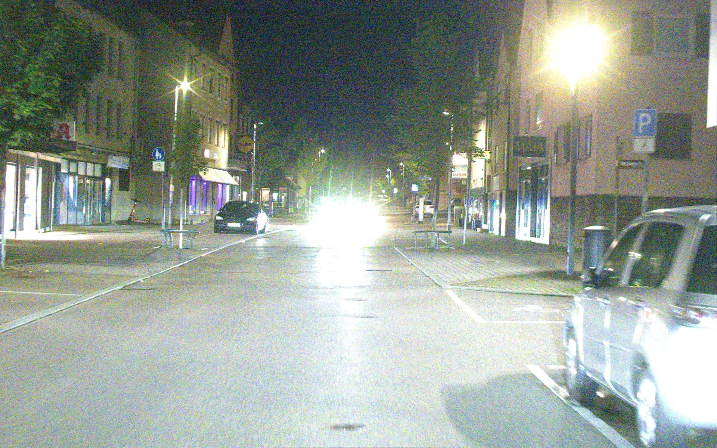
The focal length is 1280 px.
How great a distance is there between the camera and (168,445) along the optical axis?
8106mm

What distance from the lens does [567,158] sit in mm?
43187

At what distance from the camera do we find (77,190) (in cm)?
5622

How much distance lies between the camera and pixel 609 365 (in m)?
8.82

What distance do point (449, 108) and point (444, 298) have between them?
20.5 m

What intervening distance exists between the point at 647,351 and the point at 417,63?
3421cm

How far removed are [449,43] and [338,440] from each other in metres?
34.0

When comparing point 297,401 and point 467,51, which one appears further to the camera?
point 467,51

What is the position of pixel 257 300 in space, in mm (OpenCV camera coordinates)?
(-1577, 1286, 20520)

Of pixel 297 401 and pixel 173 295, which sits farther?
pixel 173 295

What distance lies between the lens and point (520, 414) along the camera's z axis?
947cm

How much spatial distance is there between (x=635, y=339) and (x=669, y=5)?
30.3 metres

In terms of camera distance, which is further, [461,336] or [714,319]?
[461,336]

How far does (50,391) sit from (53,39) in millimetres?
15369

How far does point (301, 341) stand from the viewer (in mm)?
14531

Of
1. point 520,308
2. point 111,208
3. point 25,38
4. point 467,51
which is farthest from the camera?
point 111,208

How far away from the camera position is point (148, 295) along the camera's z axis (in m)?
21.4

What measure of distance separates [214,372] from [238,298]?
8.89 m

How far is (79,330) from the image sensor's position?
15.3m

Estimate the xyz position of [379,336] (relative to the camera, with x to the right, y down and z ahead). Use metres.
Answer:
(0.28, 1.36, 14.93)

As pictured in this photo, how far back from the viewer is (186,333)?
49.5ft

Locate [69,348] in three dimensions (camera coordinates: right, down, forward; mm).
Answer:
(-3020, 1351, 13482)

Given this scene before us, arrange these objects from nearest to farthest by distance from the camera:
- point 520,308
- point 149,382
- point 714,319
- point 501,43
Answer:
point 714,319 → point 149,382 → point 520,308 → point 501,43
